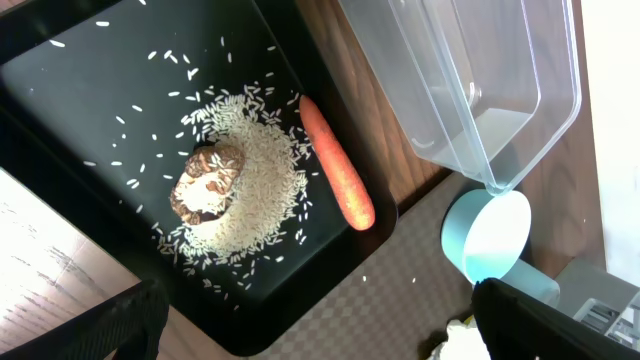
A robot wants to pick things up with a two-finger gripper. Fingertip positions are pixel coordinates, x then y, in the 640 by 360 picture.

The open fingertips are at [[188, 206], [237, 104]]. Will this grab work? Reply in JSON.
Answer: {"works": false, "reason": "finger_hits_object"}

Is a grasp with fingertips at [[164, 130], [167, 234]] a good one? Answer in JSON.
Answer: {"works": false, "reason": "slips"}

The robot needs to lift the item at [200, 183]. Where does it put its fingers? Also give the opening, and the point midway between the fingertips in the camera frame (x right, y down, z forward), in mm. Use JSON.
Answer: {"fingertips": [[211, 129], [226, 224]], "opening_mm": 77, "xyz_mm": [-79, -1, 249]}

